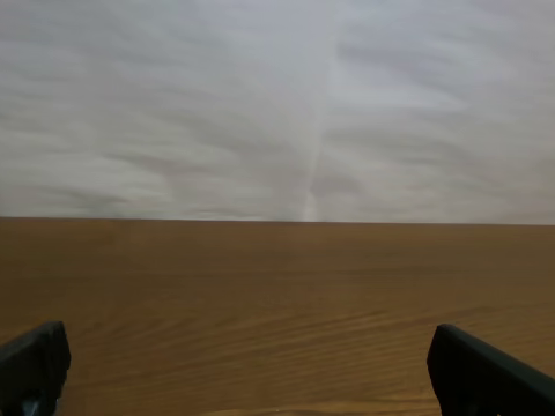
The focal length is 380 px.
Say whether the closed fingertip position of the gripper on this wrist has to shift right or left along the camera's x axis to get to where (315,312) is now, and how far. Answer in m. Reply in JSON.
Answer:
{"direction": "right", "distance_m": 0.054}

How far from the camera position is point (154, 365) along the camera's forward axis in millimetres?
348

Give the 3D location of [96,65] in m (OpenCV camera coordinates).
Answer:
(-0.265, -0.210, 0.526)

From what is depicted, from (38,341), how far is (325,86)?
23.90 inches

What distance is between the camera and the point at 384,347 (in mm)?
424

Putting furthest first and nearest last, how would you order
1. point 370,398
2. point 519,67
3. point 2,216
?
1. point 519,67
2. point 2,216
3. point 370,398

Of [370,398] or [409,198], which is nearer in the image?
[370,398]

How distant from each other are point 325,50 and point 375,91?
0.116 meters

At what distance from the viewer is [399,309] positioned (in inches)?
19.58

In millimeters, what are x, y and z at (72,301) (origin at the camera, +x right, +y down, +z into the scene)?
(-238, 108, 414)

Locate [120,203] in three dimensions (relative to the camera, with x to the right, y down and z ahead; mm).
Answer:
(-268, -7, 620)

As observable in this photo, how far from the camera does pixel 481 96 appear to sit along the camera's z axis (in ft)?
2.329

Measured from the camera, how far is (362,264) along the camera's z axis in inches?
23.61

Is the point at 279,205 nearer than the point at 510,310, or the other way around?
the point at 510,310

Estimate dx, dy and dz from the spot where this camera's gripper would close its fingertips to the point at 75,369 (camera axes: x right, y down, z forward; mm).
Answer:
(-178, 113, 233)

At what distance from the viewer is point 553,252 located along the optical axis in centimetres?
74.9

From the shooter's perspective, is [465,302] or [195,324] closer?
[195,324]

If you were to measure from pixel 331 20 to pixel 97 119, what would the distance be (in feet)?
1.289

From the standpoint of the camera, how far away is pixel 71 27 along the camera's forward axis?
498 millimetres

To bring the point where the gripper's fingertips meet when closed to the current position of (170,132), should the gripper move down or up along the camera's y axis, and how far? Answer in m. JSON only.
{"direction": "up", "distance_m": 0.158}

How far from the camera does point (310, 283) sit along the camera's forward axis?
1.714ft

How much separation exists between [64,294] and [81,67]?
325 millimetres

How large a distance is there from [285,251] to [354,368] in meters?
0.241

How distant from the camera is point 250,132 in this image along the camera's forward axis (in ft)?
2.055

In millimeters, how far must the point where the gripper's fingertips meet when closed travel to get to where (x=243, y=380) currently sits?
283

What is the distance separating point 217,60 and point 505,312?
541 mm

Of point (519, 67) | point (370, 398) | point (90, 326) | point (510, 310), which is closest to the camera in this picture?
point (370, 398)
